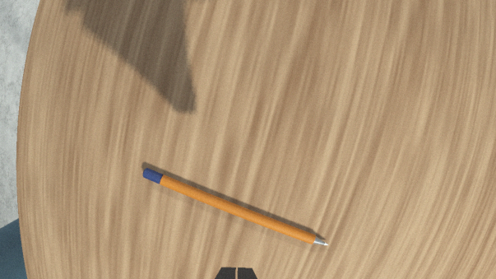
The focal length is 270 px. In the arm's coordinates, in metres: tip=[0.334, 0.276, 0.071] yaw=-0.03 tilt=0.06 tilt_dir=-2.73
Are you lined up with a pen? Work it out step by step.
Pen: pixel (231, 207)
Where the gripper would land: (245, 204)
Gap right in the picture ≈ -0.009 m
Gap up in the picture ≈ 0.000 m
Picture right, in the arm's axes = (cos(yaw), sin(yaw)) = (cos(-0.03), sin(-0.03)) = (1.000, -0.030)
Picture up, in the arm's axes = (-sin(yaw), cos(yaw)) = (0.030, 1.000)
Move = gap right × picture right + gap up × picture up = -0.009 × (1.000, -0.030) + 0.000 × (0.030, 1.000) = (-0.009, 0.000) m
New position = tip + move = (0.334, 0.276) + (-0.009, 0.000) = (0.325, 0.276) m
Distance to move = √((-0.009)² + 0.000²) = 0.009 m
Lined up (within 0.02 m)? 0.009 < 0.02, so yes
